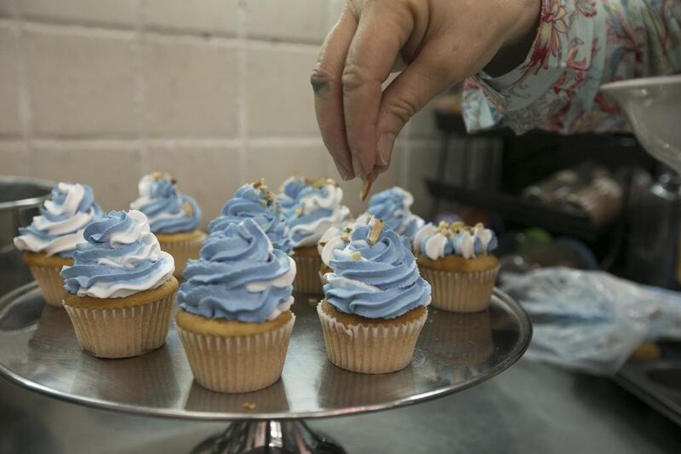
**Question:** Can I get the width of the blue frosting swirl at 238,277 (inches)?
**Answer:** Around 2.4 inches, I'd say.

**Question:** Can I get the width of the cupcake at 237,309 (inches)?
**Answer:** Around 2.4 inches, I'd say.

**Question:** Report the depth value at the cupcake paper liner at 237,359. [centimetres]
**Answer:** Roughly 49.5 centimetres.

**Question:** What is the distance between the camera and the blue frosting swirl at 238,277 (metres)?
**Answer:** Somewhere near 0.497 metres.

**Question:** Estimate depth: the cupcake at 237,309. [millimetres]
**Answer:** The depth is 493 millimetres.

